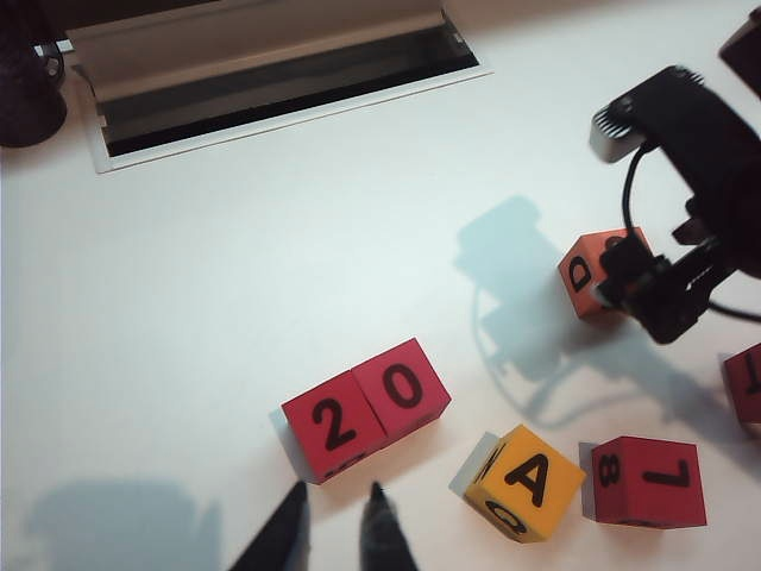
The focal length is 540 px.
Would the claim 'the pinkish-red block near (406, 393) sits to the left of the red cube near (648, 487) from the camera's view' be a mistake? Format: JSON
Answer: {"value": "no"}
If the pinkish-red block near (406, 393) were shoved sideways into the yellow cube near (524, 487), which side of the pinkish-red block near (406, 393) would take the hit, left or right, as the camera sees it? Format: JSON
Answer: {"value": "right"}
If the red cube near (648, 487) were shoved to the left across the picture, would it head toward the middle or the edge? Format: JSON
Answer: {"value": "the middle"}
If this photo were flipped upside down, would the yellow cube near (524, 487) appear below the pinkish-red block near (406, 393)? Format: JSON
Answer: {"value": "no"}
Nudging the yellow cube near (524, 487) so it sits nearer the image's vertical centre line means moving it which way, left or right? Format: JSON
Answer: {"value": "left"}
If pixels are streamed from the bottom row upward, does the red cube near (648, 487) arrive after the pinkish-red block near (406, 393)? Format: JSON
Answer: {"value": "no"}
